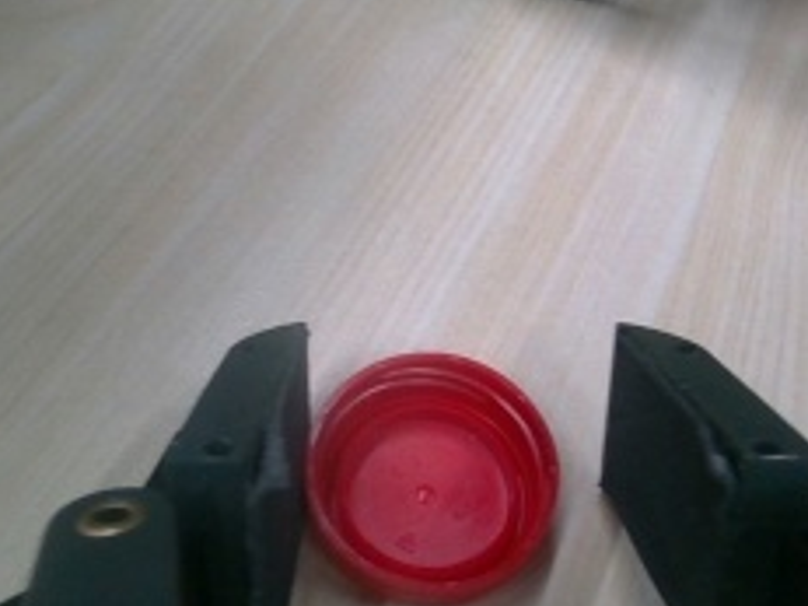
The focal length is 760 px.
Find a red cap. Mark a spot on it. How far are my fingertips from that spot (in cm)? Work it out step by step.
Where the fingertips would meet: at (453, 390), depth ≈ 11.4 cm
Red cap: at (431, 488), depth ≈ 10.8 cm
Ahead = object depth - fingertip depth = 10.8 - 11.4 = -0.6 cm
Right of the fingertips ≈ -0.3 cm
Down from the fingertips ≈ 1.4 cm
Straight-line distance = √(ahead² + right² + down²) = √((-0.6)² + (-0.3)² + 1.4²) = 1.6 cm
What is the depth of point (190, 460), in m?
0.07
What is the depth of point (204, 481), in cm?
6.8
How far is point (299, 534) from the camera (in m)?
0.09
